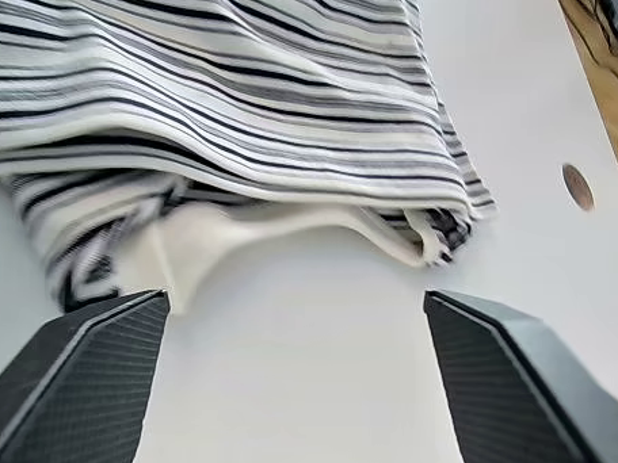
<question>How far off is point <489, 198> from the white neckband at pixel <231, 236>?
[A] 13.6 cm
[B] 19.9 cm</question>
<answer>B</answer>
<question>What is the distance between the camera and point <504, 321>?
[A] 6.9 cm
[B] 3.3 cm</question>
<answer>A</answer>
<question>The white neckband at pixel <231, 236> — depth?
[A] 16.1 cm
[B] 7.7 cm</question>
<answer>A</answer>
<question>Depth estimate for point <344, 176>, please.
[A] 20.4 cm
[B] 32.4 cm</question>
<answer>A</answer>
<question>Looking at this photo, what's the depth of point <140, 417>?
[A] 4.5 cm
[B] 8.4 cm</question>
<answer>B</answer>
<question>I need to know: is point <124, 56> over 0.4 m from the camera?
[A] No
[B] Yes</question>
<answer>A</answer>
